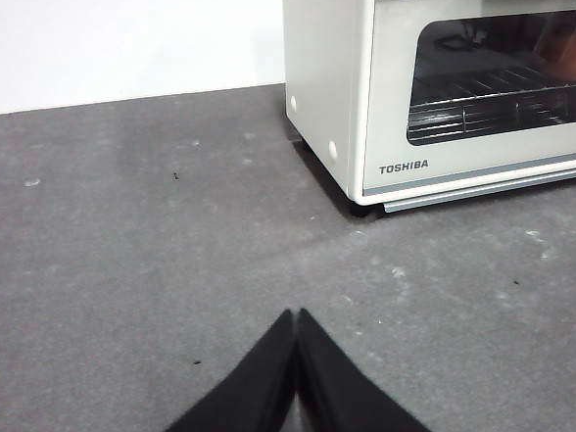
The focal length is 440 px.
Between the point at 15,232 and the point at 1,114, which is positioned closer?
the point at 15,232

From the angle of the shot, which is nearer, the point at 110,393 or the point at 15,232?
the point at 110,393

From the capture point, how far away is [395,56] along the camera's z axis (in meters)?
0.294

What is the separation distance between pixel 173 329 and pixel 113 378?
4.4 cm

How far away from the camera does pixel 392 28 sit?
28.3 cm

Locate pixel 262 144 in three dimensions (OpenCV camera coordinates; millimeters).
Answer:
(-31, -85, 528)

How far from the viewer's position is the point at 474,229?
1.199ft

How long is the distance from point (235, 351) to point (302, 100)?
0.259m

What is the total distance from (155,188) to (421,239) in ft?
0.852

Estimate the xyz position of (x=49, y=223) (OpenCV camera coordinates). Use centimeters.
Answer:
(-20.9, 0.7, 39.7)

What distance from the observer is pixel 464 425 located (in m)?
0.225

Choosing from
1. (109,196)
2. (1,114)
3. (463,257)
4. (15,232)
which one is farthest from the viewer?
(1,114)

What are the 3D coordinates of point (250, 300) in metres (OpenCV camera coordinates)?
(-0.026, 0.058, 0.307)

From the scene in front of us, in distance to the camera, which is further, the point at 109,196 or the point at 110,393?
the point at 109,196

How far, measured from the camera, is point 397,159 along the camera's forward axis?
340mm

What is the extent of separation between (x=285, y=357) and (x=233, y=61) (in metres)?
0.652

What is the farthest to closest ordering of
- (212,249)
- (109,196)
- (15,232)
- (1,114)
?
1. (1,114)
2. (109,196)
3. (15,232)
4. (212,249)

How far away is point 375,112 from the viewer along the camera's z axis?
0.313 metres

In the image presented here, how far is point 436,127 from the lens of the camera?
335mm

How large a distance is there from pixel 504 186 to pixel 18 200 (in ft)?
1.476

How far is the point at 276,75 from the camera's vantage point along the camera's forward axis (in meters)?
0.714

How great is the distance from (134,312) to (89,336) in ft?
0.098

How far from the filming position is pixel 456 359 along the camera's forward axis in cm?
25.9
